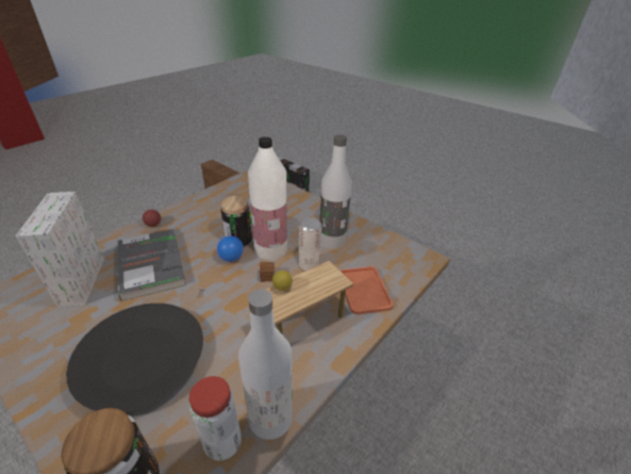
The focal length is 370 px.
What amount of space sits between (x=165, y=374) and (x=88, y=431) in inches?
8.85

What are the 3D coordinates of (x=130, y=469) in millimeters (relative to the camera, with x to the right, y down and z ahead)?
(-239, 300, 467)

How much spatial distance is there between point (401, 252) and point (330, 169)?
30.5cm

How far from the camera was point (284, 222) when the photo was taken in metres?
0.923

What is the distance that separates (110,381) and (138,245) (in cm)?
38.6

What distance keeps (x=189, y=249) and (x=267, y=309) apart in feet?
1.991

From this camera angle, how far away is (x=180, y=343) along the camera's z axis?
2.440 ft

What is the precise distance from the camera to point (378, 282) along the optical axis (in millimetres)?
908

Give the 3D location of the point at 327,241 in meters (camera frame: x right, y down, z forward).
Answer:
(0.032, 0.011, 1.001)

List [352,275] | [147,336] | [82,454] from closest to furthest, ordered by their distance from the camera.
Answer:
1. [82,454]
2. [147,336]
3. [352,275]

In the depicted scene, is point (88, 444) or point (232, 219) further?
point (232, 219)

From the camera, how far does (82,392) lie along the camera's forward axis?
2.103 ft

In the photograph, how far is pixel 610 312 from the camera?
6.124 ft

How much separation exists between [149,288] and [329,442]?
2.925 ft

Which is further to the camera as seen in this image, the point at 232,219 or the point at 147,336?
the point at 232,219

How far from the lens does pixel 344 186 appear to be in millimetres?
901

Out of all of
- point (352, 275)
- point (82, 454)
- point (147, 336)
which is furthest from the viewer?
point (352, 275)

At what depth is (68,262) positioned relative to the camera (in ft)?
2.514

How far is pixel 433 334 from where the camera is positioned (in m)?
1.716

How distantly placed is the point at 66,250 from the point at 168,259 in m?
0.222

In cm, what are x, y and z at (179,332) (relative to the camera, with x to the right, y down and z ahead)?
(-28.4, 20.0, 76.2)

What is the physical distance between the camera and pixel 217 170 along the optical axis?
1950mm
